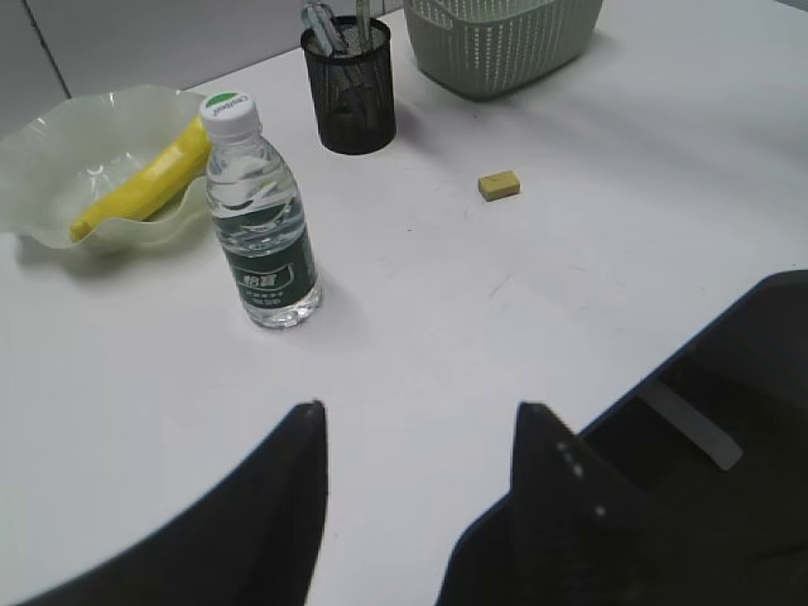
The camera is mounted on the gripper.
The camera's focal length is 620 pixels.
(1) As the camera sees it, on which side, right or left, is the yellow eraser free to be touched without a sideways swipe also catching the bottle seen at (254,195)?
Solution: Right.
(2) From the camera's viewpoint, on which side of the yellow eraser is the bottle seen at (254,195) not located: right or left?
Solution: Right.
